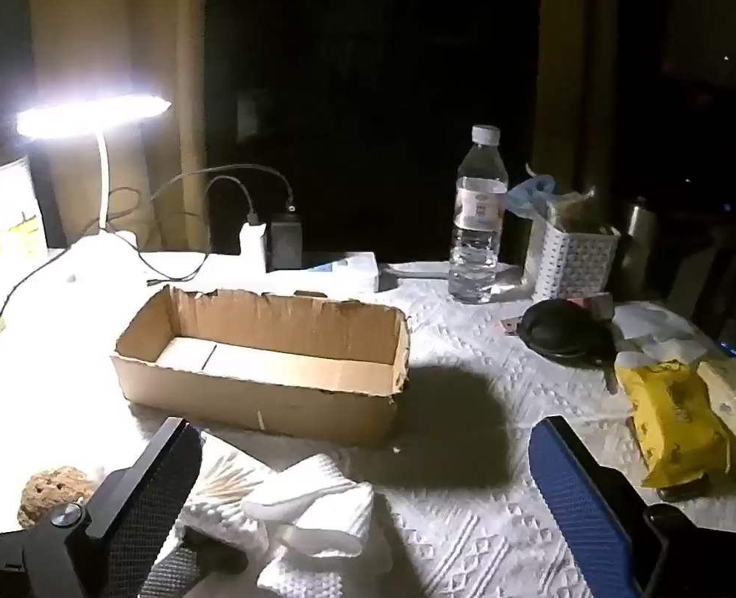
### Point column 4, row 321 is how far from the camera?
Close to 17.9in.

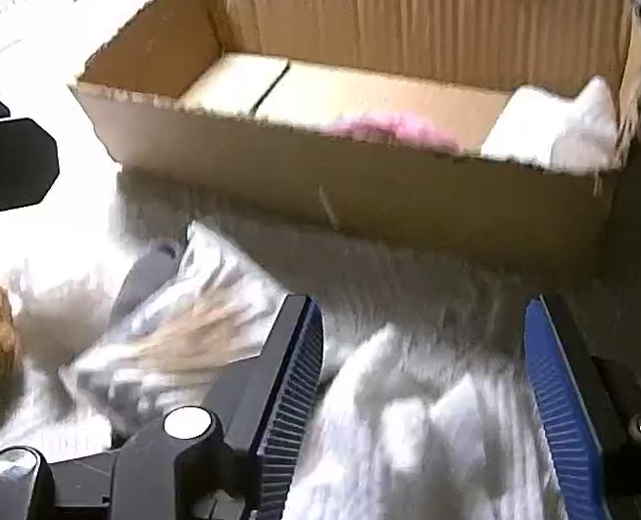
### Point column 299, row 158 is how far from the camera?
Close to 9.0in.

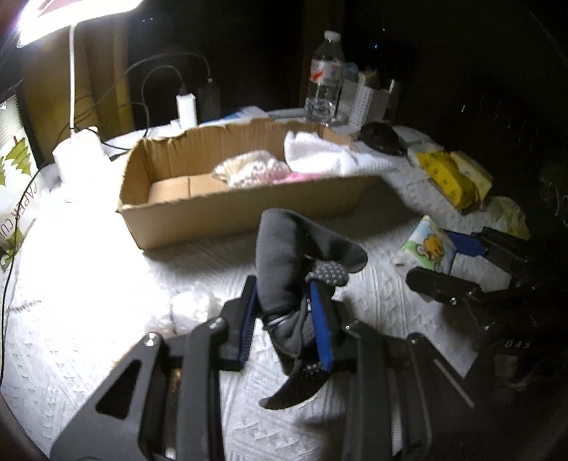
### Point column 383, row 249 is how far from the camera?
Close to 9.4in.

